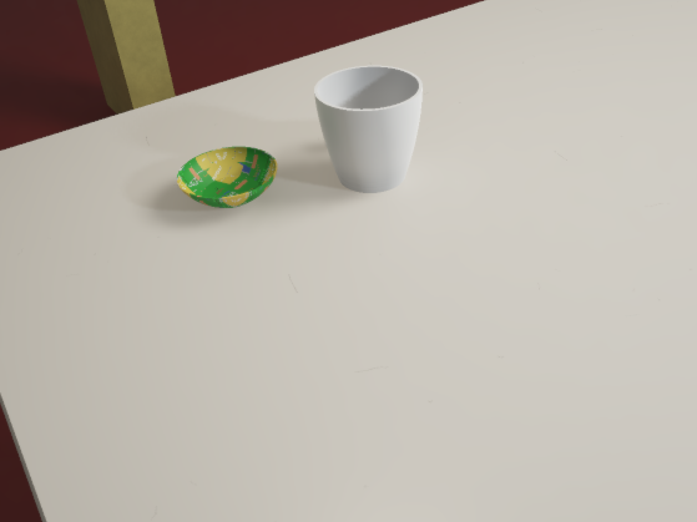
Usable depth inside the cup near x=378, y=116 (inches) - 3.1 in
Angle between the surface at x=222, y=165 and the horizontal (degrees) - 46 deg
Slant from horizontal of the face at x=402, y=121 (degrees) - 85 deg
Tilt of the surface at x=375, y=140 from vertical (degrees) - 8 deg
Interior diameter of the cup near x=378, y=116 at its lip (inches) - 3.2 in
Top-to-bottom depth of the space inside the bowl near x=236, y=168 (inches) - 0.8 in
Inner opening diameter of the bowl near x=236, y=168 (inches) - 3.2 in
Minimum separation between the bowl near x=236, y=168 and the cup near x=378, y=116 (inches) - 1.7 in
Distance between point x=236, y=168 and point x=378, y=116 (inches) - 5.9 in
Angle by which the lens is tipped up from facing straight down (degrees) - 52 deg
